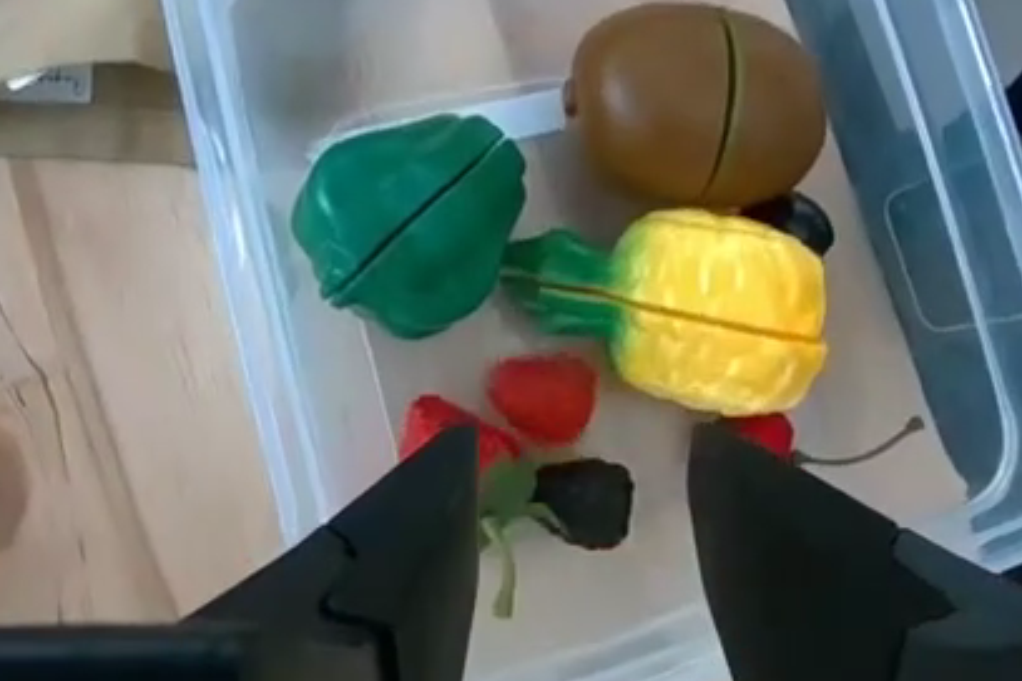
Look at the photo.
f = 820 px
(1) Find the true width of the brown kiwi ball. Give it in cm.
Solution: 6.4 centimetres
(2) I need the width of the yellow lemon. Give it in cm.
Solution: 4.5 centimetres
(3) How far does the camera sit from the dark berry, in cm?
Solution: 20.0 centimetres
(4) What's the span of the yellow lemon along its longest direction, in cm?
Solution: 7.0 centimetres
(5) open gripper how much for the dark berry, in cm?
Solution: 2.4 centimetres
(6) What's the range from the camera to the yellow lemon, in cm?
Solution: 18.5 centimetres
